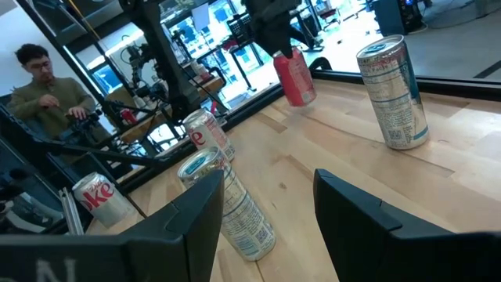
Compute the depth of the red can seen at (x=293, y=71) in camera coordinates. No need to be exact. 522 millimetres
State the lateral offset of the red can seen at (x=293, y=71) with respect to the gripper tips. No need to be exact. 73 millimetres right
